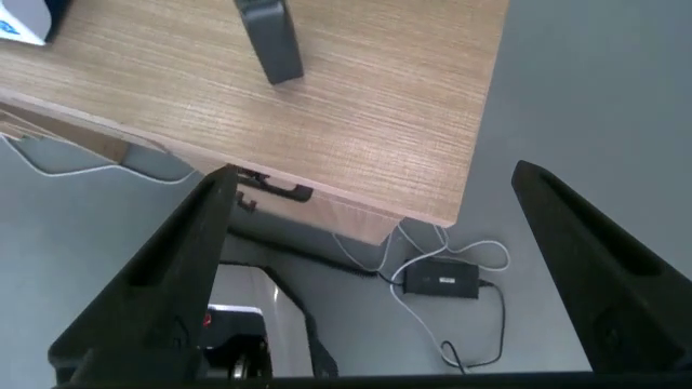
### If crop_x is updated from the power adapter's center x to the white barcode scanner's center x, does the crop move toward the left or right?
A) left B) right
A) left

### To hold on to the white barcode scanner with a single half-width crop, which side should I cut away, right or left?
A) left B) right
B) right

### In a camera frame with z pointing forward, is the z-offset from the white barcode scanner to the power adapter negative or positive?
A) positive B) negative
A) positive

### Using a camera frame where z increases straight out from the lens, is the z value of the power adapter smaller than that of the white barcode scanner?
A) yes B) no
B) no

